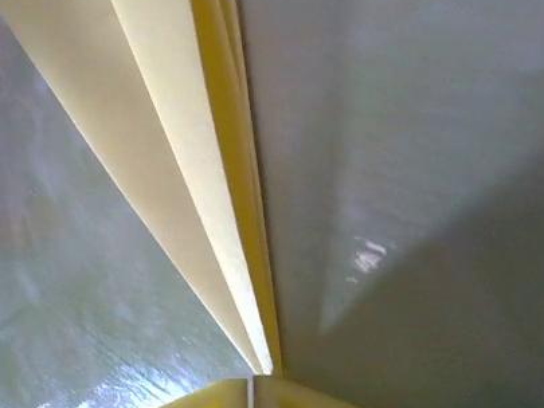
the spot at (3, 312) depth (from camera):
20.0 cm
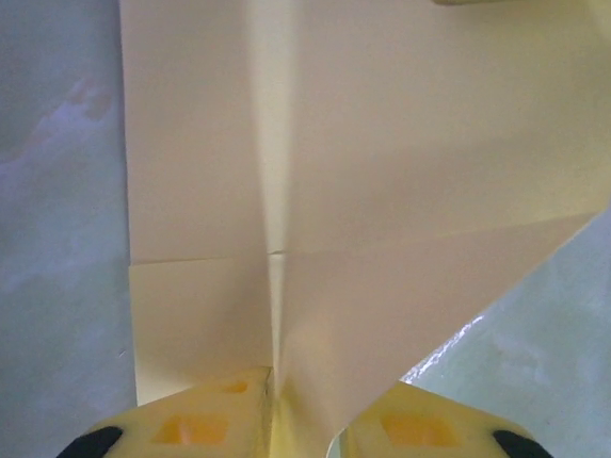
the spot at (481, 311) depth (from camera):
11.0 cm
